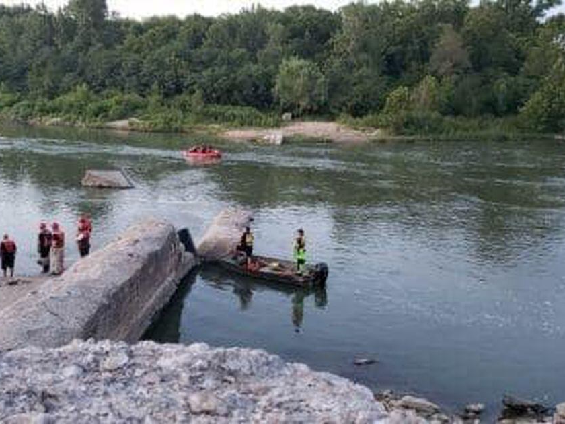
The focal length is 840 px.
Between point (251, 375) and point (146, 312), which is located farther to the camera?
point (146, 312)

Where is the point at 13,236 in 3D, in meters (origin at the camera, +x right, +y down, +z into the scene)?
(-11.66, 1.07, 36.34)

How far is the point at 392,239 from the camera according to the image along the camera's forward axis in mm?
37856

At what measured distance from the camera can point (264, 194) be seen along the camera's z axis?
4911cm

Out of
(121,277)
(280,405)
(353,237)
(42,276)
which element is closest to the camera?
(280,405)

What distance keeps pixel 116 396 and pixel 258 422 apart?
2.55 metres

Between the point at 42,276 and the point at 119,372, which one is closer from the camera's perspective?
the point at 119,372

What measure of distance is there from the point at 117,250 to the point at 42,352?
9.80 m

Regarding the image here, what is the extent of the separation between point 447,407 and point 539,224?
23.9 meters

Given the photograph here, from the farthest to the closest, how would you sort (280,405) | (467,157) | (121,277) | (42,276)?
(467,157) → (42,276) → (121,277) → (280,405)

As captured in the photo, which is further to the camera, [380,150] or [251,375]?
[380,150]

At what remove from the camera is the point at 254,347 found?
23958mm

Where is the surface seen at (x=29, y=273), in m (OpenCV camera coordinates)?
(-9.09, 2.21, 30.09)

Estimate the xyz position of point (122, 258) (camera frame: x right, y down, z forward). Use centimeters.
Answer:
(-479, 138, 2507)

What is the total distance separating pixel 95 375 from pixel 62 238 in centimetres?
1410

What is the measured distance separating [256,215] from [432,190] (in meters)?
14.3

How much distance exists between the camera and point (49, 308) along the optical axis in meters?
20.2

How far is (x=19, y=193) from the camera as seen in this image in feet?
155

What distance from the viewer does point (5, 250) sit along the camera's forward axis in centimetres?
2813

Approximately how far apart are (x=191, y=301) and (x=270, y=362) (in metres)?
11.9

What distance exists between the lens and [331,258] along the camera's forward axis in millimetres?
33890

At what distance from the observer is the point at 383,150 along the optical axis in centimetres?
7388

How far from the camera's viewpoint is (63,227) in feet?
125
